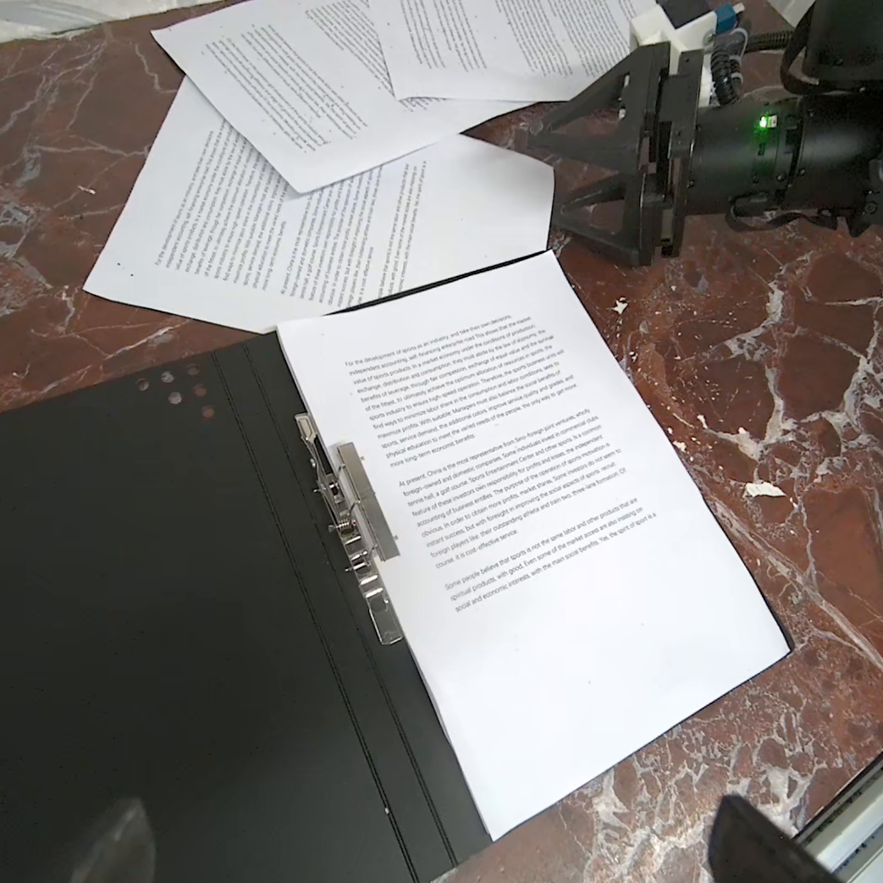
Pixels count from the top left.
the bright silver metal clip at (358, 519) sideways distance from gripper (centimeters; count right as positive) ... -3.7
forward distance from the gripper tips along the tool axis to the open flat folder at (60, 616) (centimeters) ... 17.7
axial distance tip to the bright silver metal clip at (358, 519) (centimeters) ... 23.0
